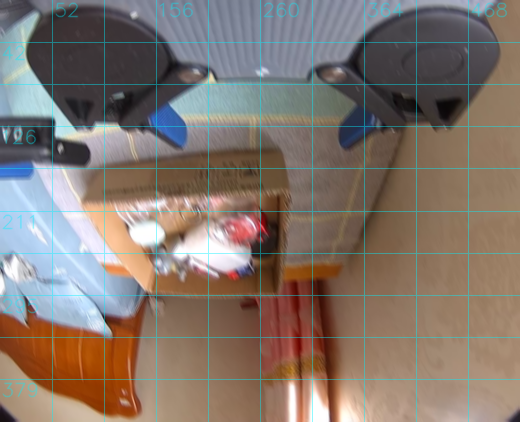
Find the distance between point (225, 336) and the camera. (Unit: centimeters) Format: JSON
{"value_cm": 120.8}
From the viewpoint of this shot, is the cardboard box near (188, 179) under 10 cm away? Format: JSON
{"value": false}
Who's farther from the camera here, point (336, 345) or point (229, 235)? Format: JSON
{"value": "point (336, 345)"}
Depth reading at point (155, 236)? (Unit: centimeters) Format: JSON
{"value_cm": 33.3}
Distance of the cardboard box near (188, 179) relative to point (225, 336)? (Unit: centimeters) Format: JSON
{"value_cm": 123.8}
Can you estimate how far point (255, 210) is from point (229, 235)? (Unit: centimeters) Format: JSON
{"value_cm": 5.2}
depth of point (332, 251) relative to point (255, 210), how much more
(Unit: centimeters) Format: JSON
{"value_cm": 12.3}
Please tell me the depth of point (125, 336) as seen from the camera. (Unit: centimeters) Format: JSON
{"value_cm": 99.6}
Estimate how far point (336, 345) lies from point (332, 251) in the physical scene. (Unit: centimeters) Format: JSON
{"value_cm": 33.0}
